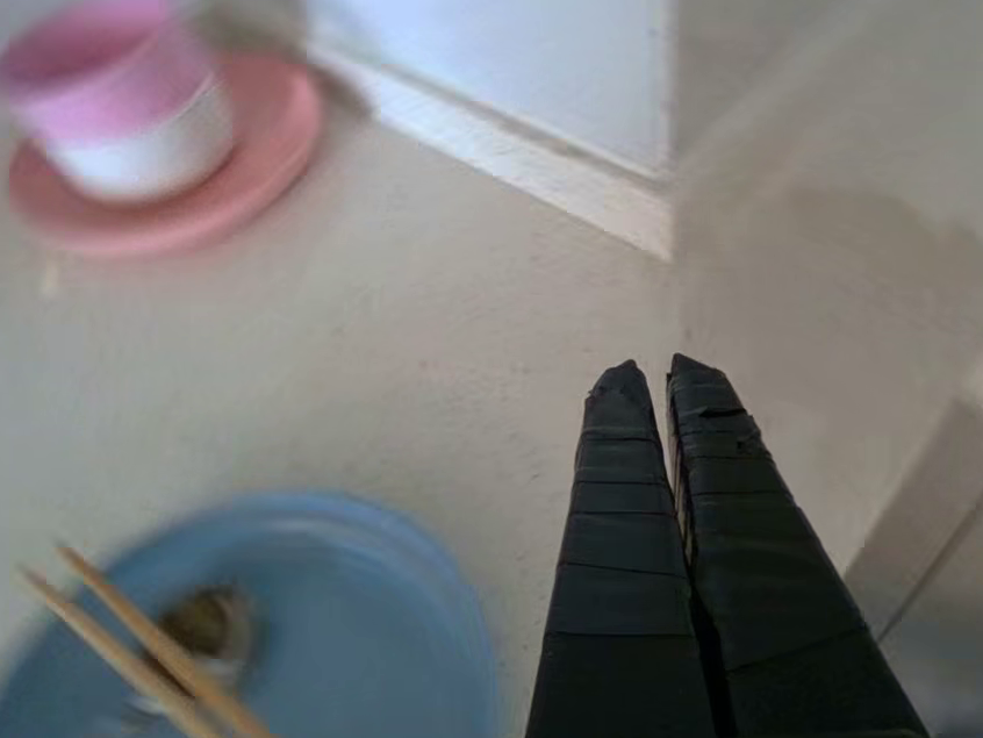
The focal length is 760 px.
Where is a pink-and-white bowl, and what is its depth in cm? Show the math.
Pixel: (106, 74)
Opposite edges: (45, 155), (200, 42)
Size in pixels = √((200 − 45)² + (155 − 42)²) = 192 px
Actual size ≈ 11.6 cm
Depth = focal length × actual size / size in pixels = 760 × 11.6 / 192 = 45.9 cm
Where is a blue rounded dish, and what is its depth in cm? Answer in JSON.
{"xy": [368, 679], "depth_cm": 29.8}
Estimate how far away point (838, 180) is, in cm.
48.6
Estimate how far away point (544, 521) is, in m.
0.34
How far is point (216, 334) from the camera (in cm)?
42.7
